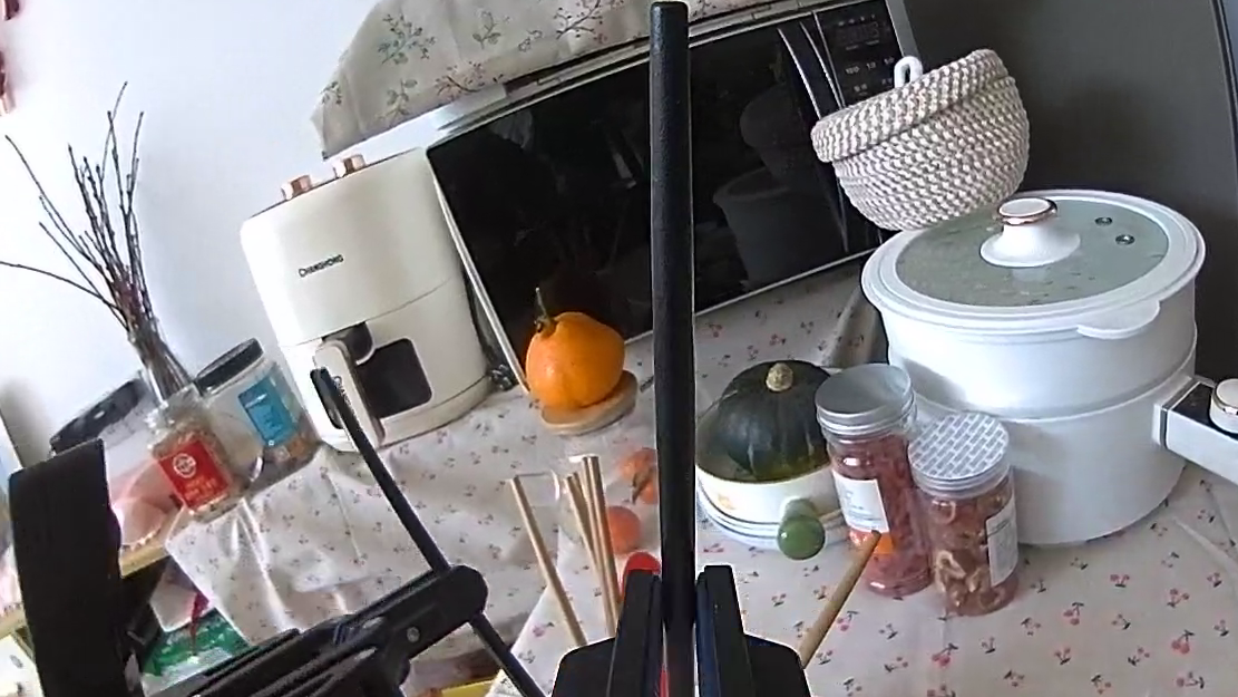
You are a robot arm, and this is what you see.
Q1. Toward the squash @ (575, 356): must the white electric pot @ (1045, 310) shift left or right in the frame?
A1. left

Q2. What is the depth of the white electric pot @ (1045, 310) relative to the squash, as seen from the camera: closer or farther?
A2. closer

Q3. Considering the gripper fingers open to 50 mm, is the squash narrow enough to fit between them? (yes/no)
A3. No

